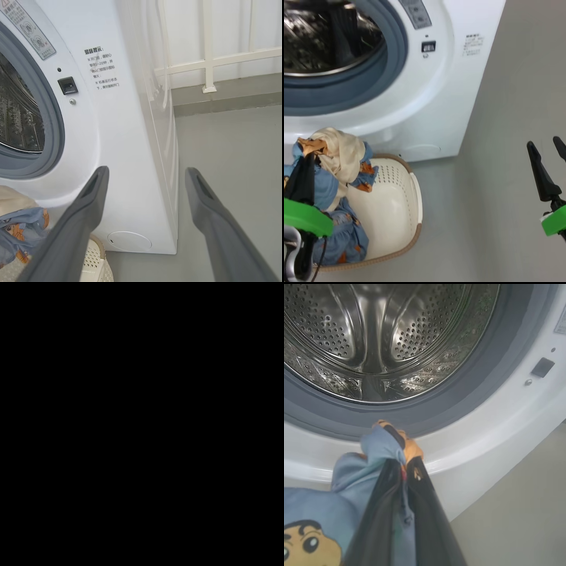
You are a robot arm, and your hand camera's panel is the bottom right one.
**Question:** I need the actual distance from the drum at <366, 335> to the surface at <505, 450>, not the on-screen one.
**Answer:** My estimate is 41 centimetres.

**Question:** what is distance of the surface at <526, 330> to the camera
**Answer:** Its depth is about 21 centimetres.

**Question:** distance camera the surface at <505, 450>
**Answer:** Somewhere near 34 centimetres.

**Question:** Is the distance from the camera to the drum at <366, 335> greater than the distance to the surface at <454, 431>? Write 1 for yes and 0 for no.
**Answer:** 1

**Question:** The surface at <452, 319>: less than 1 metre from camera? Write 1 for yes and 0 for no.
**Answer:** 1

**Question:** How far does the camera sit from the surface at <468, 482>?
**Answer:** The depth is 39 centimetres.

